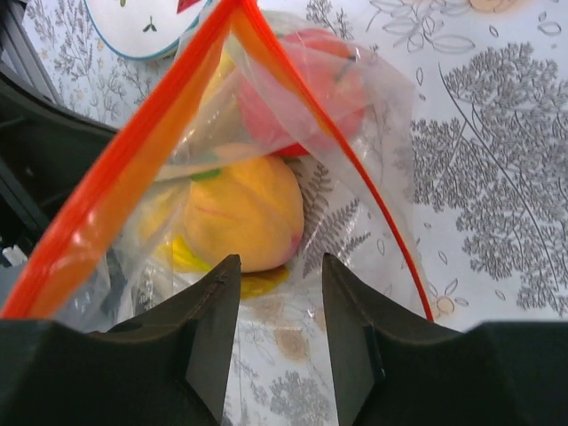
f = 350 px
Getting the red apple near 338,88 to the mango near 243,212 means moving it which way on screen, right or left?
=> left
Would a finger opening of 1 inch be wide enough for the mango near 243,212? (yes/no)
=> No.
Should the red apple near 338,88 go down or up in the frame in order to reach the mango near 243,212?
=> down
